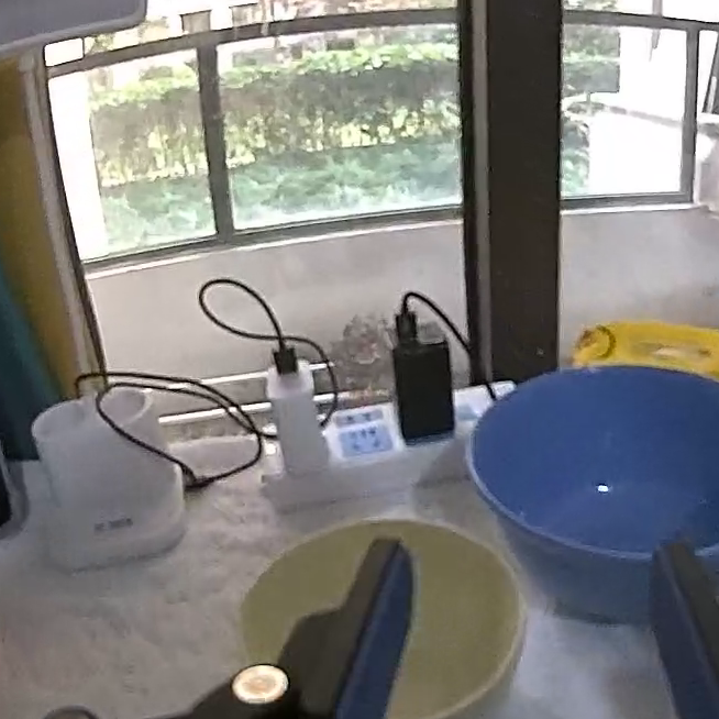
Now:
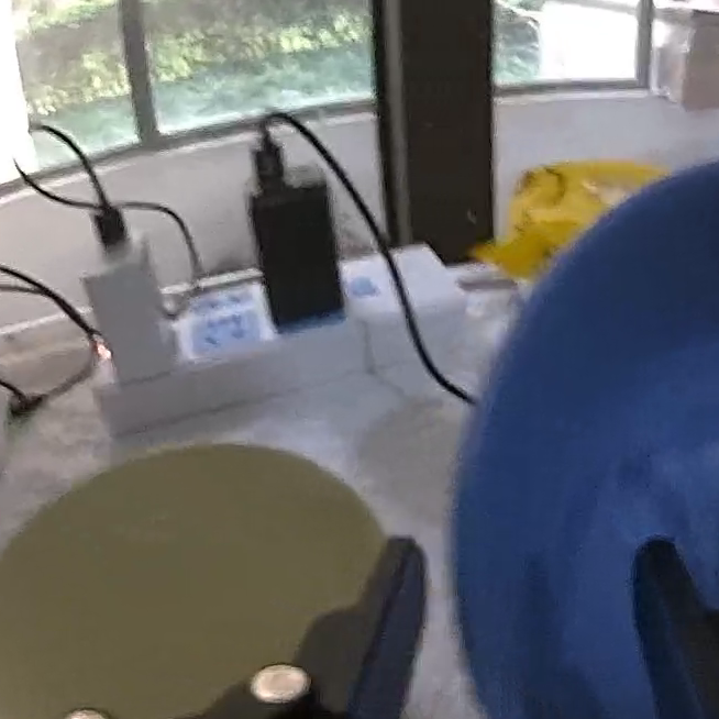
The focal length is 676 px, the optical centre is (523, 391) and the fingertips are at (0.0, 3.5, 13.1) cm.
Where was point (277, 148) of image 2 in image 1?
[413, 316]
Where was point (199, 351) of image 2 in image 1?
[347, 454]
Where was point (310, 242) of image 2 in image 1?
[434, 382]
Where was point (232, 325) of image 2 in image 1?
[370, 436]
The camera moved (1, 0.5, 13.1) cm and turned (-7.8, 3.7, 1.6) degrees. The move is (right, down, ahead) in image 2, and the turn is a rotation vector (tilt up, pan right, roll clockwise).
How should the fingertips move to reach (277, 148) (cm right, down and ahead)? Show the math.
Same point in image 1: (413, 316)
Lens distortion: too large to triangulate
Depth by eye ≈ 26.6 cm
Right of the camera ≈ -10.7 cm
Down from the camera ≈ -10.5 cm
From the fingertips = (right, down, depth) - fingertips = (-10.7, -10.5, 26.6) - (0.0, 3.5, 13.1) = (-10.7, -14.0, 13.5) cm
Between the fingers? no
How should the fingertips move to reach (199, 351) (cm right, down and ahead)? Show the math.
Same point in image 1: (347, 454)
Lens distortion: too large to triangulate
Depth by eye ≈ 28.4 cm
Right of the camera ≈ -14.8 cm
Down from the camera ≈ -1.8 cm
From the fingertips = (right, down, depth) - fingertips = (-14.8, -1.8, 28.4) - (0.0, 3.5, 13.1) = (-14.8, -5.3, 15.3) cm
Between the fingers? no
